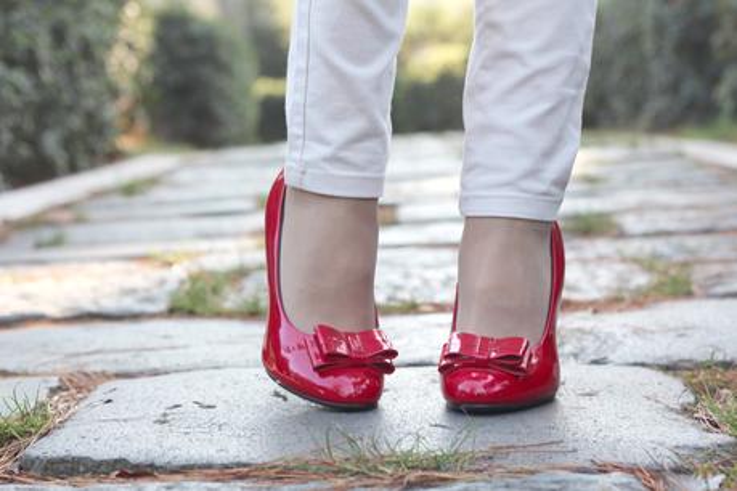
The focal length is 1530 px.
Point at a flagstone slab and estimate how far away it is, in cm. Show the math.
Position in the image: (407, 413)
Edge pixels: (26, 451), (724, 437)
Size in pixels = √((724 - 26)² + (451 - 437)²) = 698 px
Real size ≈ 50.6 cm
Depth = focal length · real size / size in pixels = 1530 · 50.6 / 698 = 110.9 cm
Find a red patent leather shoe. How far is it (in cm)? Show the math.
Position in the image: (321, 348)
Edge pixels: (268, 194), (357, 409)
Size in pixels = √((357 - 268)² + (409 - 194)²) = 233 px
Real size ≈ 17.5 cm
Depth = focal length · real size / size in pixels = 1530 · 17.5 / 233 = 114.9 cm
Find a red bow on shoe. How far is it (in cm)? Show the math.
Position in the image: (350, 350)
Edge pixels: (309, 345), (397, 353)
Size in pixels = √((397 - 309)² + (353 - 345)²) = 88 px
Real size ≈ 6.7 cm
Depth = focal length · real size / size in pixels = 1530 · 6.7 / 88 = 116.5 cm
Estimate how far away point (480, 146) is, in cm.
117.2
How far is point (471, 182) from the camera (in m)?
1.174
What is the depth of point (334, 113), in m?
1.149
